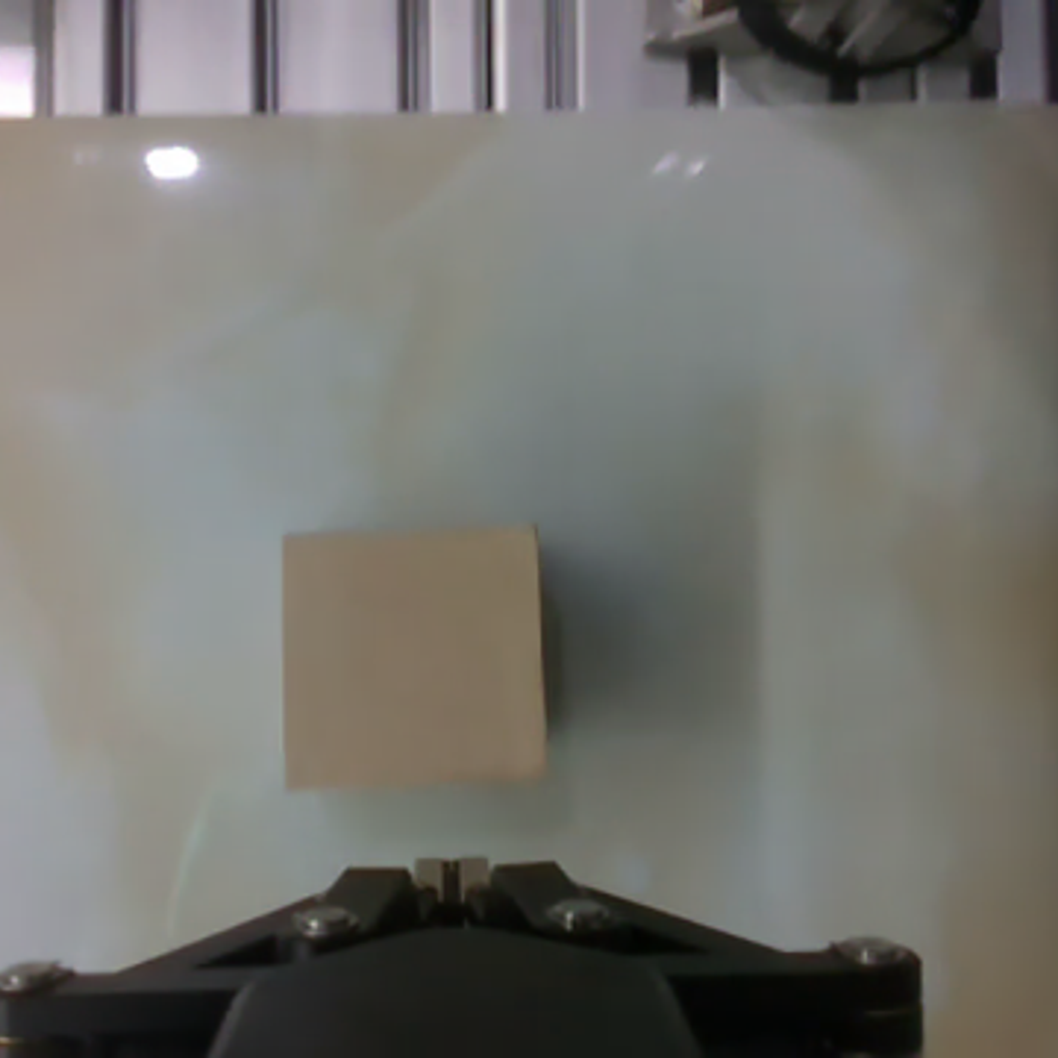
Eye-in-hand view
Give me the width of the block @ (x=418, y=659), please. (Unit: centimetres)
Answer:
Roughly 6.0 cm.
